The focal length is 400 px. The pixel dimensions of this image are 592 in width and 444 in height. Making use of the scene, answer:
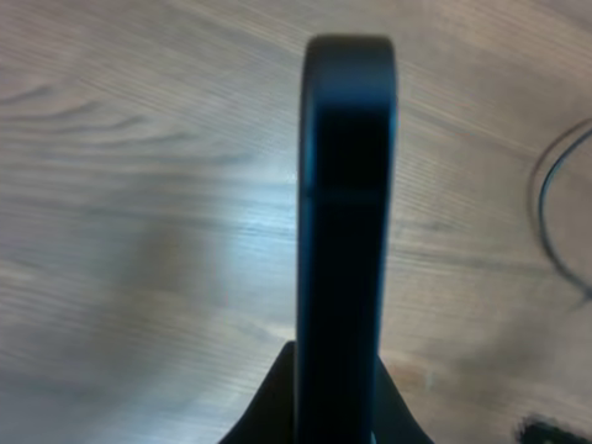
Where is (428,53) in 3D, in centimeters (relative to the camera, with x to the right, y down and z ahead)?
(12.1, -15.4, 35.8)

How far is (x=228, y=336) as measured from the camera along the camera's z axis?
0.311 meters

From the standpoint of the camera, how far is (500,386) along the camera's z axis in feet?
1.210

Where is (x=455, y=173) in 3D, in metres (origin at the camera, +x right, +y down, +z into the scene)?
(0.148, -0.045, 0.362)

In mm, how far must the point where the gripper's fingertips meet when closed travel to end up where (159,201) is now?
236

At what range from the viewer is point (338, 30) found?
0.337m

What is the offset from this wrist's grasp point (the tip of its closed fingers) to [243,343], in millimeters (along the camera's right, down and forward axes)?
(-45, 60, 218)

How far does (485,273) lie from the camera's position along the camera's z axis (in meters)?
0.367

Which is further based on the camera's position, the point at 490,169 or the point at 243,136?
the point at 490,169

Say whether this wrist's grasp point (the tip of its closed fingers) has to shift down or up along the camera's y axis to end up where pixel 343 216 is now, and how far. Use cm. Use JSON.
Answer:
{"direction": "up", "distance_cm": 3.5}

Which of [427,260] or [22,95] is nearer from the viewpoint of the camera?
[22,95]

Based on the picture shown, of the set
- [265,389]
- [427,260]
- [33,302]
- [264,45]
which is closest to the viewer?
[265,389]

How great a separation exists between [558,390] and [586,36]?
37.0cm

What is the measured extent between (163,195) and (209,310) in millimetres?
92

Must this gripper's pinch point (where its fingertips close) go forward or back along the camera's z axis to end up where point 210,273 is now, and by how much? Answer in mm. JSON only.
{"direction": "forward", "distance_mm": 213}

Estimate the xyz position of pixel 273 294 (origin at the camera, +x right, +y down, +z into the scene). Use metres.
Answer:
(-0.018, 0.057, 0.319)

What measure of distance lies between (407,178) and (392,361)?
16.1 cm

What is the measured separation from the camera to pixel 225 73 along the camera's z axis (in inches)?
12.37

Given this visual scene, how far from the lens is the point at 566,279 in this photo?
15.38 inches

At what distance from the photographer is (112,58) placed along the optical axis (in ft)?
0.970

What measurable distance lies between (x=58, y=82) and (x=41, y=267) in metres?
0.129

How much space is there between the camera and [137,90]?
29.9cm

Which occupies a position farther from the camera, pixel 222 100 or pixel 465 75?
pixel 465 75

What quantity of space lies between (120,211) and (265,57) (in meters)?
0.163

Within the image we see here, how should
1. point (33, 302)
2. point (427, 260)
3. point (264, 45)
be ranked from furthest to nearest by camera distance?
point (427, 260), point (264, 45), point (33, 302)

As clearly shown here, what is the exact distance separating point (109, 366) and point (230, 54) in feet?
0.814

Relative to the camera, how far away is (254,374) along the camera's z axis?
1.032ft
